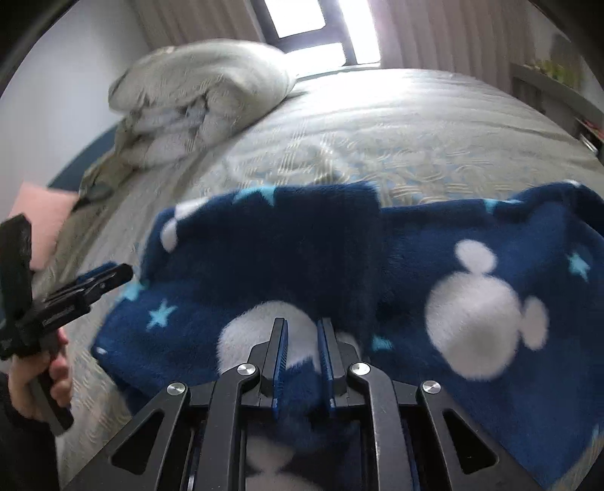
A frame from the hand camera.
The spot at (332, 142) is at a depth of 14.1 inches.
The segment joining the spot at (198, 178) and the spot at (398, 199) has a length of 15.5 inches.
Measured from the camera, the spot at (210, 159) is 19.0 inches away.
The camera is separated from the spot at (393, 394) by 2.5 inches.
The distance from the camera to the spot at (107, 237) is 17.4 inches.
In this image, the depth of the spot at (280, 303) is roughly 5.9 inches.
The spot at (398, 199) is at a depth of 8.9 inches.
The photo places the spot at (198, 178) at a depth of 16.9 inches.
